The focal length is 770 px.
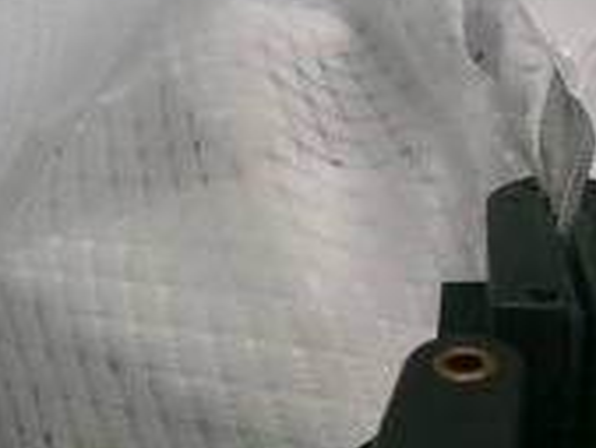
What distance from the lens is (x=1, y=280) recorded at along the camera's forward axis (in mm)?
172

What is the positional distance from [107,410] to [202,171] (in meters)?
0.052

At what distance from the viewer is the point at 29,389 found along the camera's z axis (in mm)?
164

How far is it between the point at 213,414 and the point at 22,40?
0.164 meters

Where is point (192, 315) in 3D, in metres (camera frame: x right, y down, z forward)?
(-0.020, 0.018, 0.162)

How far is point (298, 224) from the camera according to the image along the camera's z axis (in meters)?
0.168

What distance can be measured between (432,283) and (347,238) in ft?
0.068

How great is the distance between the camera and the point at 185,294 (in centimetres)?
16.5

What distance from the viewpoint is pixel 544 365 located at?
0.250 feet

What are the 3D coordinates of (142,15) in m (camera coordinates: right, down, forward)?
(-0.050, -0.070, 0.274)

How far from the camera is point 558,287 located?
0.079 metres

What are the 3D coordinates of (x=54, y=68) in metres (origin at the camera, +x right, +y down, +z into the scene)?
(-0.073, -0.048, 0.259)

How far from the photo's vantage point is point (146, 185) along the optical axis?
17.8 centimetres

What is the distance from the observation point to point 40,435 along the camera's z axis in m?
0.160

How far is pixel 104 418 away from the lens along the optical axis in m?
0.157
